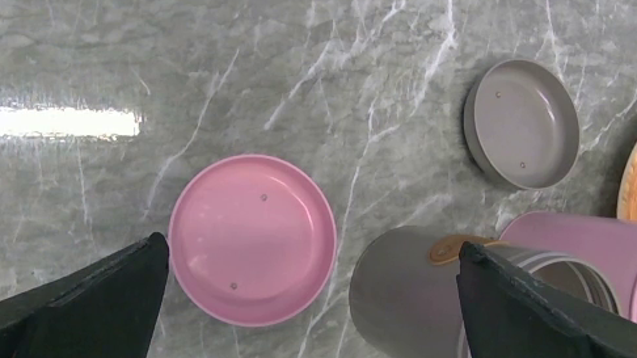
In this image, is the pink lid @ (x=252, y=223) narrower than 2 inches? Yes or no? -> no
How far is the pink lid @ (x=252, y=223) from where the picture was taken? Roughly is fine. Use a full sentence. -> As far as I can tell, the pink lid @ (x=252, y=223) is 14 inches from the camera.
